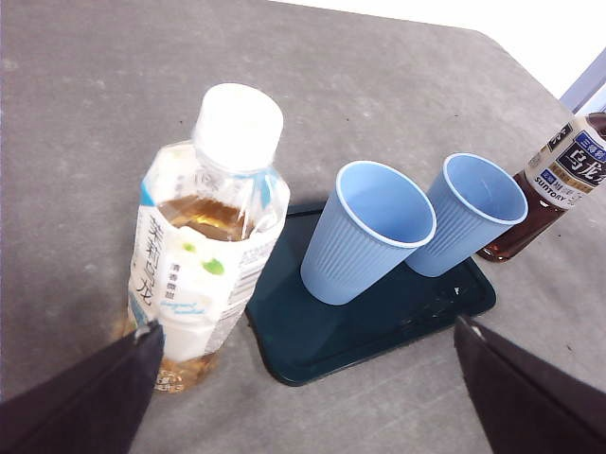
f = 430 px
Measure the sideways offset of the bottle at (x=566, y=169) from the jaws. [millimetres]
It's 231 millimetres to the right.
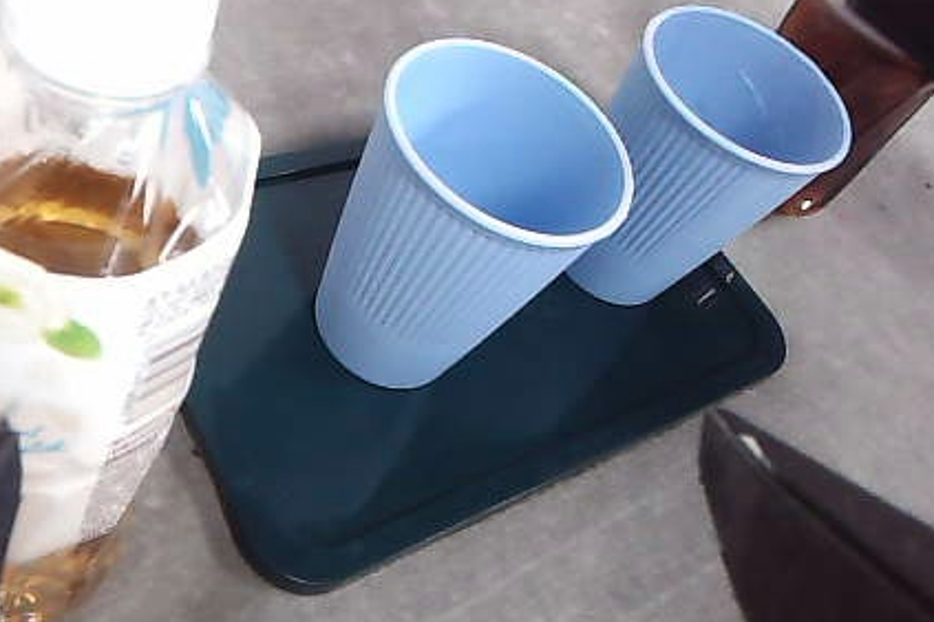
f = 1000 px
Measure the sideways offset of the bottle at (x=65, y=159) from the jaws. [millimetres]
It's 49 millimetres to the left.
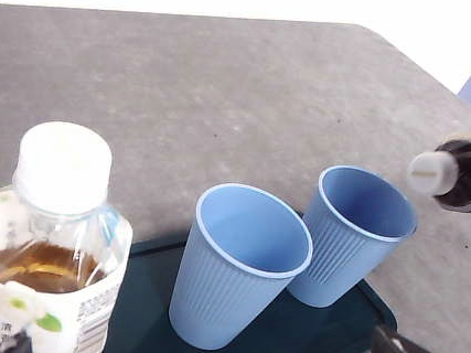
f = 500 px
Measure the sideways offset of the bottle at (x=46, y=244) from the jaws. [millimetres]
It's 58 millimetres to the left.
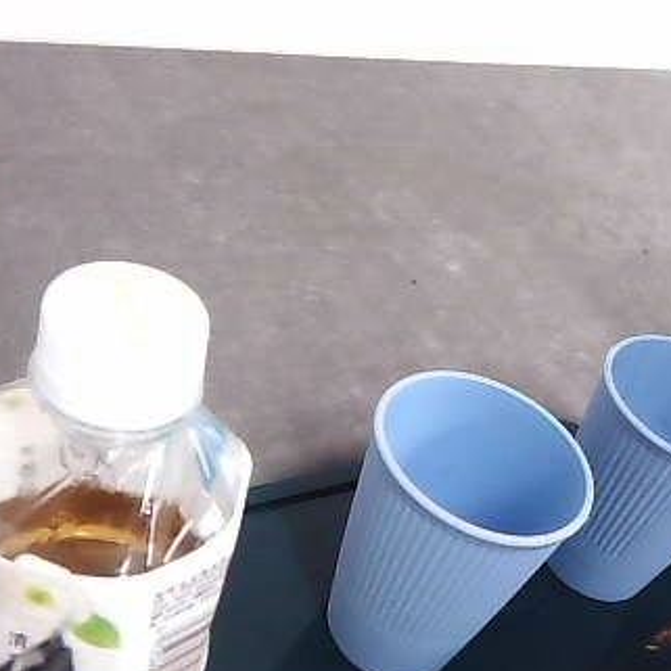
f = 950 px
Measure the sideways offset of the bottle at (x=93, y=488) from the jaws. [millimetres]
It's 61 millimetres to the left.
